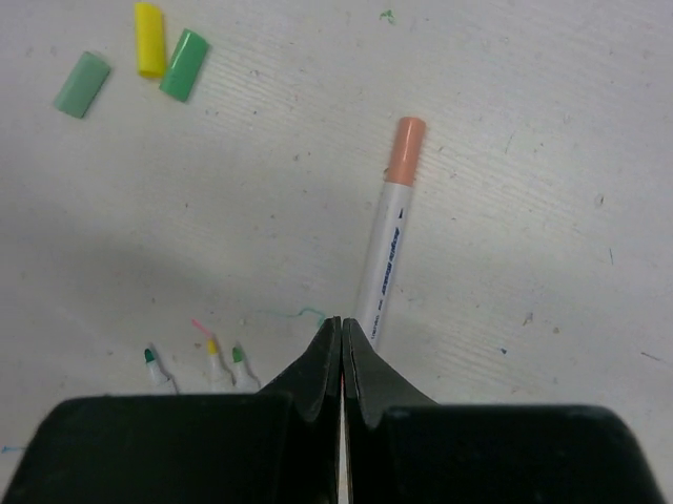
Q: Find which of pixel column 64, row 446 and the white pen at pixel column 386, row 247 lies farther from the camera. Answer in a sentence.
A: My answer is the white pen at pixel column 386, row 247.
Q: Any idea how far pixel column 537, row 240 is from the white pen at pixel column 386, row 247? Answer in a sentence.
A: I get 7.3 cm.
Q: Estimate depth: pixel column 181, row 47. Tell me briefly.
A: About 18.8 cm.
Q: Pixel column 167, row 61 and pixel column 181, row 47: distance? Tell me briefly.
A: Approximately 1.2 cm.
